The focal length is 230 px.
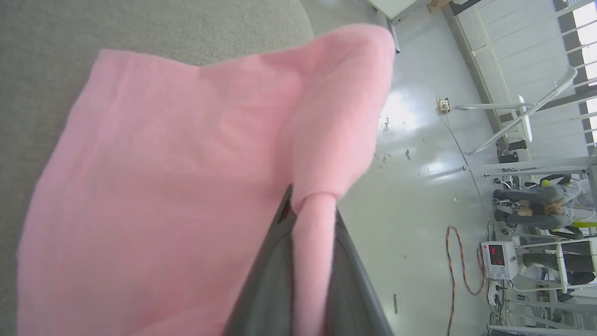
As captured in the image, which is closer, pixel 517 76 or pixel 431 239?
pixel 431 239

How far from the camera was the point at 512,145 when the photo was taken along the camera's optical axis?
233.4 cm

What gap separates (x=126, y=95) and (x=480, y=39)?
3.09 metres

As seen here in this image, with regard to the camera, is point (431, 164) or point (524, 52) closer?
point (431, 164)

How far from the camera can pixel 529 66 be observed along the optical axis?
2.10 meters

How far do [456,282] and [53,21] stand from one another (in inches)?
66.69

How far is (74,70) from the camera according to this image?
0.414 feet

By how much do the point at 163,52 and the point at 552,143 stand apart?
344.6 cm

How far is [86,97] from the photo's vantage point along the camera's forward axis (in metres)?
0.13

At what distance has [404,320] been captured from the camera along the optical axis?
0.94m

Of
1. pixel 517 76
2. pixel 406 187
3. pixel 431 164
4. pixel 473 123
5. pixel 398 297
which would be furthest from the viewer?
pixel 517 76

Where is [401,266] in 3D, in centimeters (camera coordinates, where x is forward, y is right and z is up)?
(96.7, 43.5, -41.9)

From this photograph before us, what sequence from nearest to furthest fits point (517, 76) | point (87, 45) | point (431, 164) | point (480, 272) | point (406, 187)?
point (87, 45) < point (406, 187) < point (431, 164) < point (480, 272) < point (517, 76)

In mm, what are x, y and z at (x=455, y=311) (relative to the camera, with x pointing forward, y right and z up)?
(1213, 851, -781)

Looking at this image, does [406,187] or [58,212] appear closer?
[58,212]

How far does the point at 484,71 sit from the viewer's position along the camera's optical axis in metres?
2.32

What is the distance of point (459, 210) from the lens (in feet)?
4.66

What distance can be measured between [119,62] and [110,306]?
0.456 feet

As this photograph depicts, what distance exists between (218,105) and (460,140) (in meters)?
1.96

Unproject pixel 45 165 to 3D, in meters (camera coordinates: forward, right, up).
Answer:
(0.112, -0.130, 0.001)

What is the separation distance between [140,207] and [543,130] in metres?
3.40

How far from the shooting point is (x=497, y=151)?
90.84 inches

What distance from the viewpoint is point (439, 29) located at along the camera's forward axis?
75.75 inches
